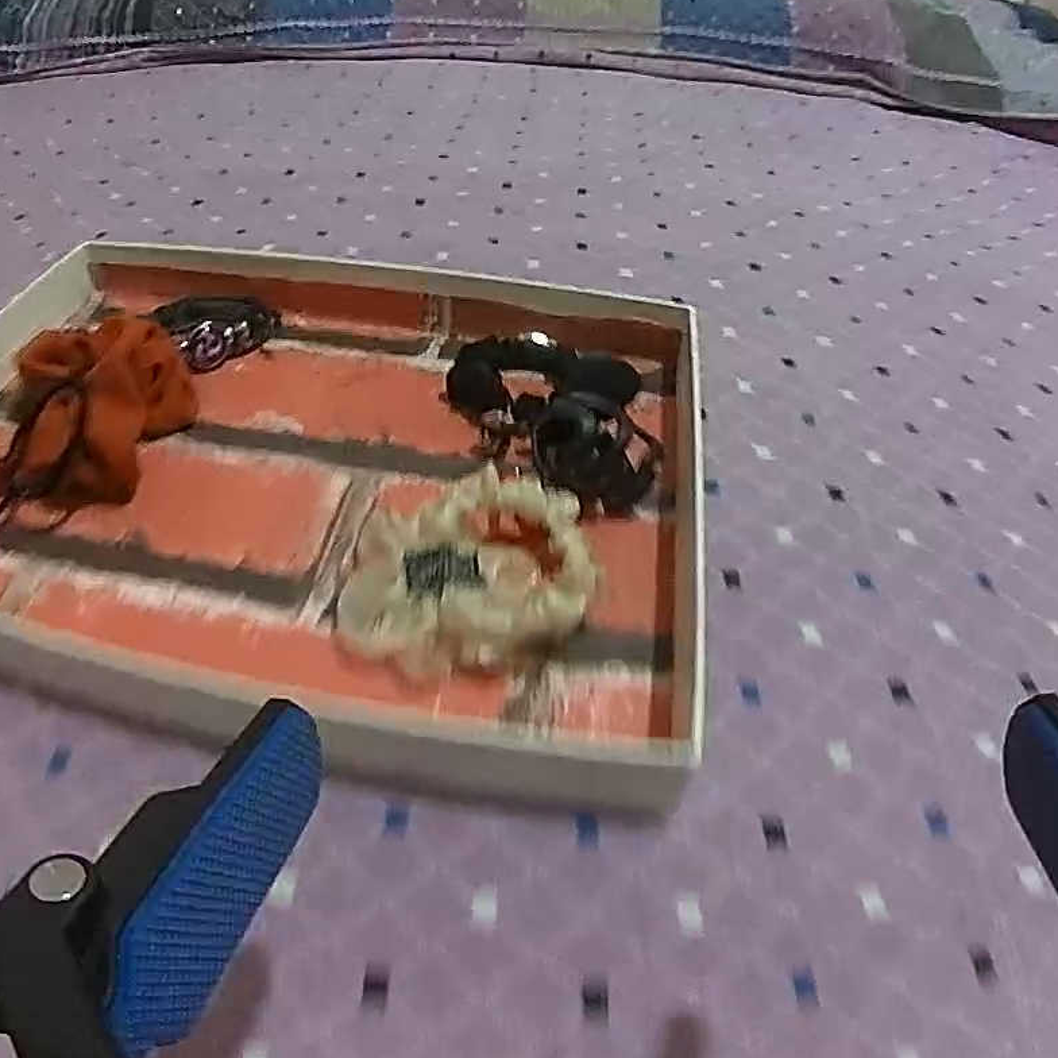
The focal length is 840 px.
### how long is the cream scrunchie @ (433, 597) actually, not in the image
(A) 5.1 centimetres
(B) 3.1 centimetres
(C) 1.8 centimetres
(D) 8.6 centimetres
D

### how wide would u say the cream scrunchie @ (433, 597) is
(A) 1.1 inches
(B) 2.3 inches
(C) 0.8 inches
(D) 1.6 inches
B

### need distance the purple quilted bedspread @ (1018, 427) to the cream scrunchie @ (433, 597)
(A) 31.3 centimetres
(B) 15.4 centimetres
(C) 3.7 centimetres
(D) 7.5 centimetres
A

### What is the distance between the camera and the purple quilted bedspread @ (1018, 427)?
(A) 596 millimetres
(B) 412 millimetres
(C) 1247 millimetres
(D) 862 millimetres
B

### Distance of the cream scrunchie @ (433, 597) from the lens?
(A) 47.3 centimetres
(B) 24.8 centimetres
B

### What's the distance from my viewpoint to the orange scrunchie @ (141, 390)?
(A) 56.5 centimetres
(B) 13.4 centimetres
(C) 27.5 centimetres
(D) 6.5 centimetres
C

